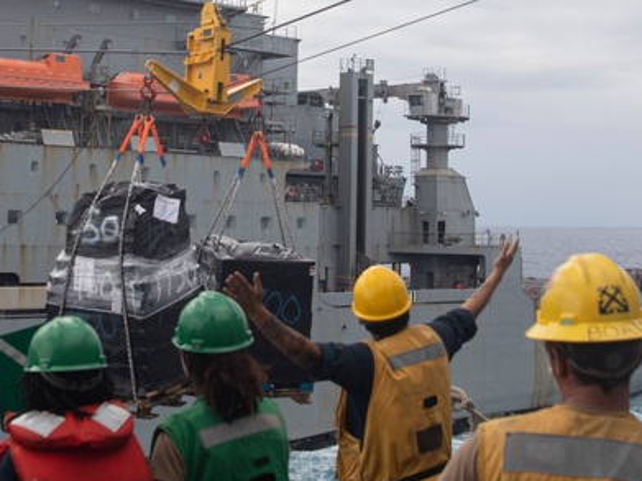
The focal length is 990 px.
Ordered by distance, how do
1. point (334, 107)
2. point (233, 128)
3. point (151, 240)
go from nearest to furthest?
point (151, 240) < point (233, 128) < point (334, 107)

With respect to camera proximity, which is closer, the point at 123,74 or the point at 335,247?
the point at 123,74

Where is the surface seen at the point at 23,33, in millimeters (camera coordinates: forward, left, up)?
(18887, 5596, 3940)

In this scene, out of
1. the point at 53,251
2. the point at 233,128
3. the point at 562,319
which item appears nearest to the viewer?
the point at 562,319

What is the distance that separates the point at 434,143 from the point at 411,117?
3.25 feet

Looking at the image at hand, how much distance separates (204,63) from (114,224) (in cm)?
1179

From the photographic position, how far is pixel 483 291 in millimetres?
3923

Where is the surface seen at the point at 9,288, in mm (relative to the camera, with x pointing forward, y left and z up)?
(16075, 4823, -688)

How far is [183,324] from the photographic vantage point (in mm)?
3080

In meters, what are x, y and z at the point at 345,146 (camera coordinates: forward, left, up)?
(22.60, -0.58, 2.16)

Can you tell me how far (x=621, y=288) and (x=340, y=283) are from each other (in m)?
20.2

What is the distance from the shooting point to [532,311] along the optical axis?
78.0ft

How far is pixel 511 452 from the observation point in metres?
2.08

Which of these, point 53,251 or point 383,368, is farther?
point 53,251

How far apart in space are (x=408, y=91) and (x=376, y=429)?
24.3 meters

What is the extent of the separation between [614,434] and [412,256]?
955 inches

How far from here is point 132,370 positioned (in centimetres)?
500

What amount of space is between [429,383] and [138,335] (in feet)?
6.59

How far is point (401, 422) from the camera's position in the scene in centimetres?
350

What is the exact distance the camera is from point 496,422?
2158 millimetres

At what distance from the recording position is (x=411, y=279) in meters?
25.9

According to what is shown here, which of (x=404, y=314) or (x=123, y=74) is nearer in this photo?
(x=404, y=314)

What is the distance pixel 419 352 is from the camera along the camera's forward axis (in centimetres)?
354
